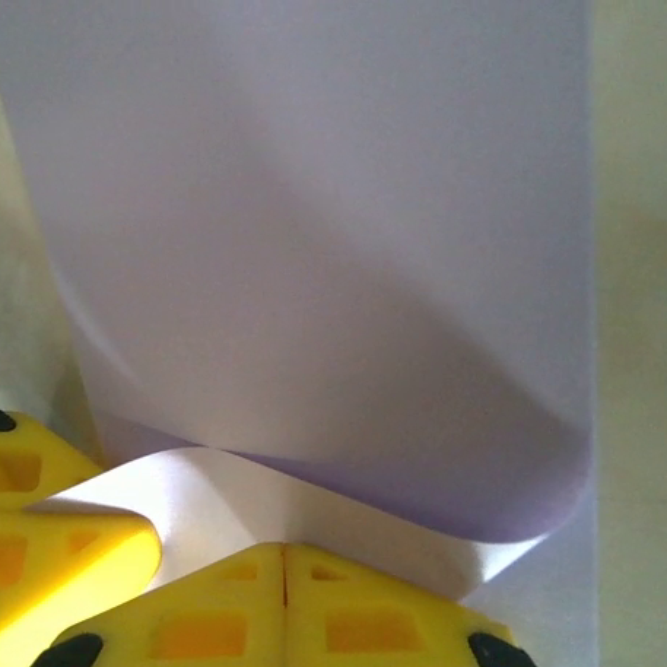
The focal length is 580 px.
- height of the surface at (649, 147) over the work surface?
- 0.0 centimeters.
